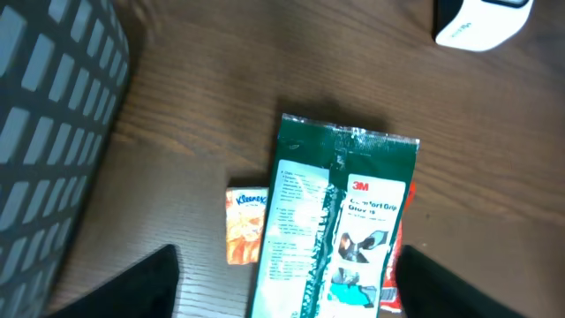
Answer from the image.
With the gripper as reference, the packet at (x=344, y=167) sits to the right.
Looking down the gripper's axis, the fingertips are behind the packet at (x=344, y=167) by 180 mm.
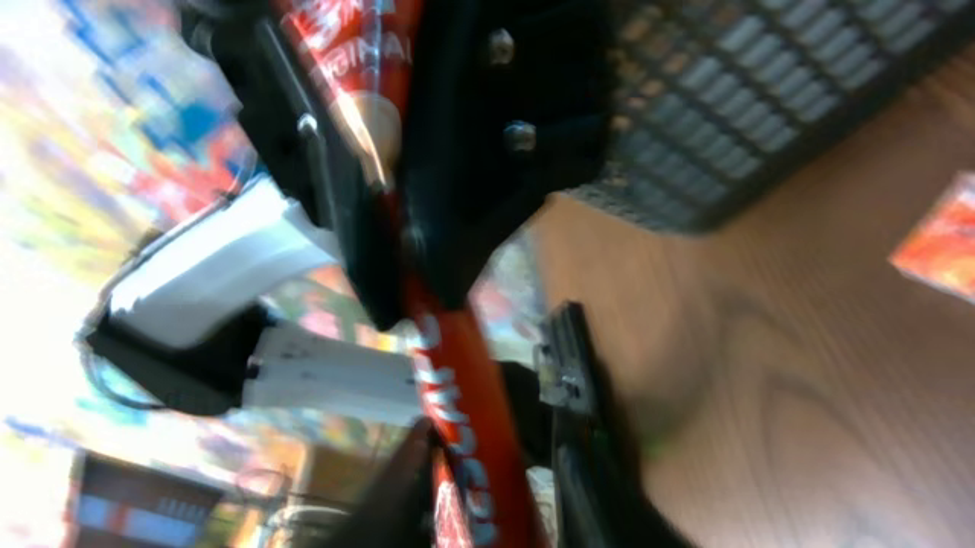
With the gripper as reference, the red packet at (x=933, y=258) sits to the right.
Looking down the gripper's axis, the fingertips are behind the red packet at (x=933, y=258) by 222 mm.
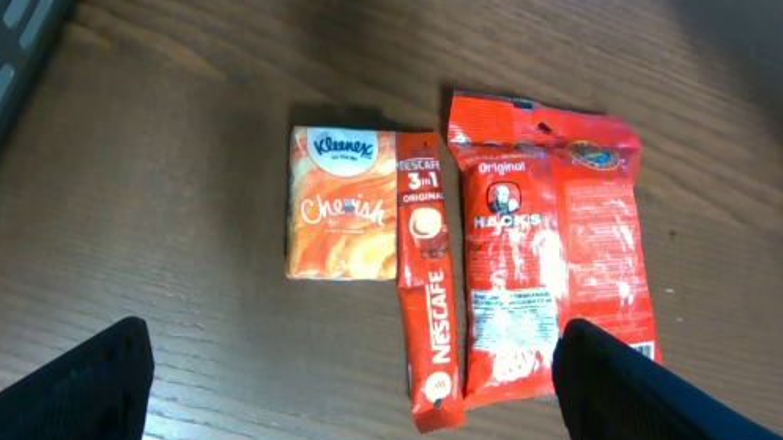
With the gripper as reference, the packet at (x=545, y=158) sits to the right.
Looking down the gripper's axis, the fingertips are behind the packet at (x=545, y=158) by 175 mm.
